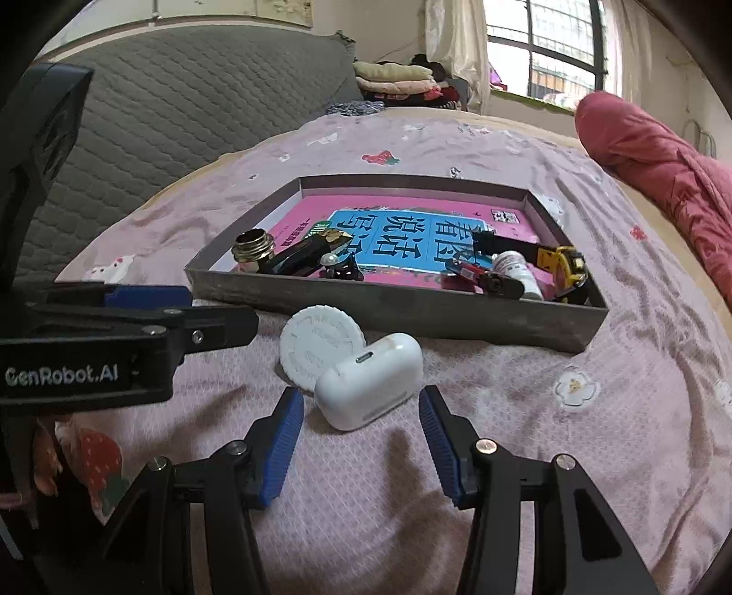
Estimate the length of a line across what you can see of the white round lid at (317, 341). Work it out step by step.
True size ~ 5.0 cm
Opposite edges: (282, 371), (349, 316)
Size in pixels = sqrt((349 - 282)**2 + (371 - 316)**2) = 87 px
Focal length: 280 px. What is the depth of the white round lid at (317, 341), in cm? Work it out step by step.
Depth = focal length * true size / size in pixels = 280 * 5.0 / 87 = 16.1 cm
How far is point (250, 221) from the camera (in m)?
0.27
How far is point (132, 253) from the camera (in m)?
0.28
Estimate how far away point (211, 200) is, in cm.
37.7
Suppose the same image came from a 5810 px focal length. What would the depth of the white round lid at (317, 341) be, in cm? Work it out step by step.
Depth = focal length * true size / size in pixels = 5810 * 5.0 / 87 = 333.9 cm
